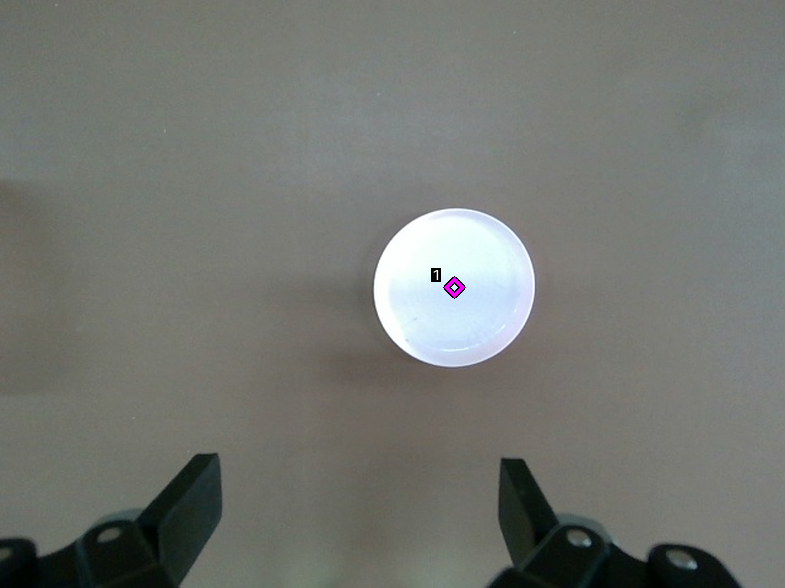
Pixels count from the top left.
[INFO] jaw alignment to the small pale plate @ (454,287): right 84 millimeters, up 24 millimeters
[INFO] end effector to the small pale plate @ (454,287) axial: 401 millimeters
